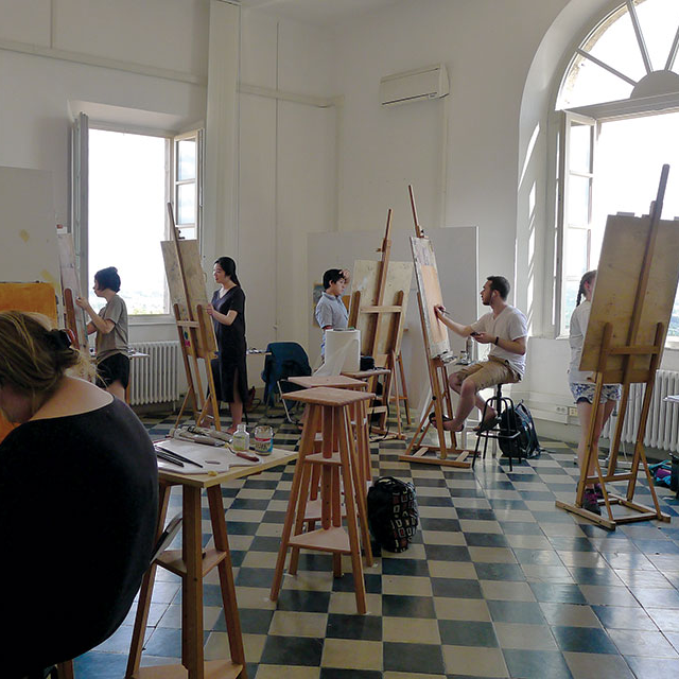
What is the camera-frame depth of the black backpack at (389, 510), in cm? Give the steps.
Edge pixels: (391, 476), (395, 553)
Physical size parallel to the image plane ≈ 38.1 cm
Size in the image = √((395 − 391)² + (553 − 476)²) = 77 px
Focal length ≈ 710 px
Depth = focal length × physical size ÷ size in the image = 710 × 38.1 ÷ 77 = 351.3 cm
